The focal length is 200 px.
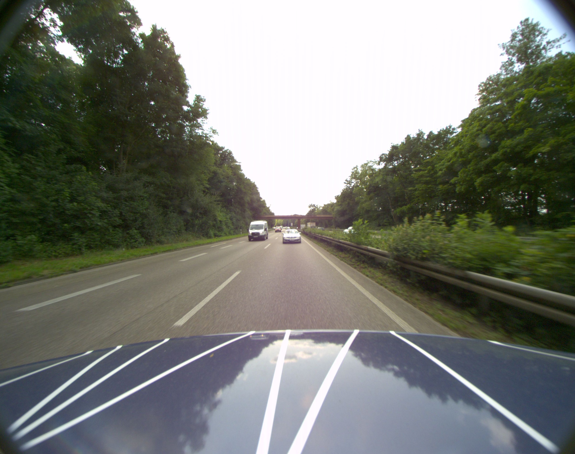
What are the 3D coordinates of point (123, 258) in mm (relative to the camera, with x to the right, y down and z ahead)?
(-8789, 1575, 10780)

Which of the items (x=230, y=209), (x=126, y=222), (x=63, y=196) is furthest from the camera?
(x=230, y=209)

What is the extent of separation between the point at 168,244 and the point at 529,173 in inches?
1099

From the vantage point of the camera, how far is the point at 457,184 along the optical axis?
23.3m

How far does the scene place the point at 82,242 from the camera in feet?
35.6

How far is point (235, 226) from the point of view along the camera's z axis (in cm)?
4233

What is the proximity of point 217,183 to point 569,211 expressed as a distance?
44.3 meters

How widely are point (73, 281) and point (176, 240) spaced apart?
13.5 metres

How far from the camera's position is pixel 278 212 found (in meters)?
76.1

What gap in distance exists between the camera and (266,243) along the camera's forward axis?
2073 centimetres

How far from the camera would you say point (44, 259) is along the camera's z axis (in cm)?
909

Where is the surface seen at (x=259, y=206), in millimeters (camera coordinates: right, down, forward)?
(-10839, -8343, 75423)

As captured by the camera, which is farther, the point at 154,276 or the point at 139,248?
the point at 139,248

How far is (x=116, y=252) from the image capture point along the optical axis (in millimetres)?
12543

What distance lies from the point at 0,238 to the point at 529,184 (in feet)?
98.0

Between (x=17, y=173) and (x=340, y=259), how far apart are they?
15204mm

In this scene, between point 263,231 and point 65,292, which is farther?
point 263,231

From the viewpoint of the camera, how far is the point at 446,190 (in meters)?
23.2

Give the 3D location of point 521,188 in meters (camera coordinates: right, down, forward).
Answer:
(16.89, -2.92, 14.67)

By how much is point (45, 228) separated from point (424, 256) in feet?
51.1

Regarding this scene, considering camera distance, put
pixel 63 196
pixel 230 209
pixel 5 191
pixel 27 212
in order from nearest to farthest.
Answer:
pixel 5 191 → pixel 27 212 → pixel 63 196 → pixel 230 209

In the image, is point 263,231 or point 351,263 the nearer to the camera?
point 351,263

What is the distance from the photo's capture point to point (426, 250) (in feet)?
13.3
